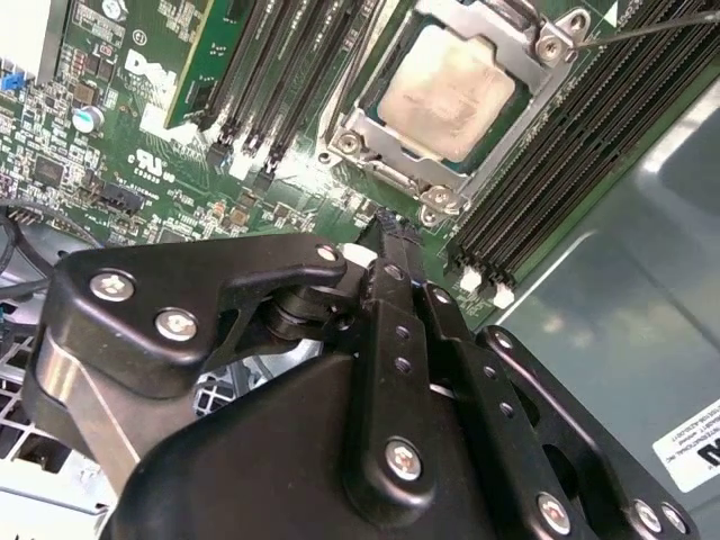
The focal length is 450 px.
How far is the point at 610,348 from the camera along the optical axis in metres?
0.17

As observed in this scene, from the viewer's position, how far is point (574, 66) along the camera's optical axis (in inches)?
6.76

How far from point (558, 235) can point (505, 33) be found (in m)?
0.10

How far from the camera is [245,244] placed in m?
0.10

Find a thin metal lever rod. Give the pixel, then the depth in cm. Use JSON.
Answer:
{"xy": [663, 26], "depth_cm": 15.3}

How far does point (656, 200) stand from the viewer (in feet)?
0.59

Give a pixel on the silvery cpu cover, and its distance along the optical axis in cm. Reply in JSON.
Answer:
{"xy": [441, 97], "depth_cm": 17.1}

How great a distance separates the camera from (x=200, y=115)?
0.17m

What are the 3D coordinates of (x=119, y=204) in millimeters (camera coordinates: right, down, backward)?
(-108, -29, -202)

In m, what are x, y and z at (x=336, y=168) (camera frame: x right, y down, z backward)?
(-0.009, -0.043, -0.195)

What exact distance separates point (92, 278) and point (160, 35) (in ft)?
0.45

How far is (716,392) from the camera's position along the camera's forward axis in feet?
0.43

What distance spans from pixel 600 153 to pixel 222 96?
15.8 cm

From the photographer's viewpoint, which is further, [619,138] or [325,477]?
[619,138]

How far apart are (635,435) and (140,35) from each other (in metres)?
0.23

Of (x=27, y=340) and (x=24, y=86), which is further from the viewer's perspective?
(x=27, y=340)

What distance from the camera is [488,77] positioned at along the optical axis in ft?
0.55

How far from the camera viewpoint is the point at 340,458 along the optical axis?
0.07 meters

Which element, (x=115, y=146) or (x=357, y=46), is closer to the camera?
(x=357, y=46)
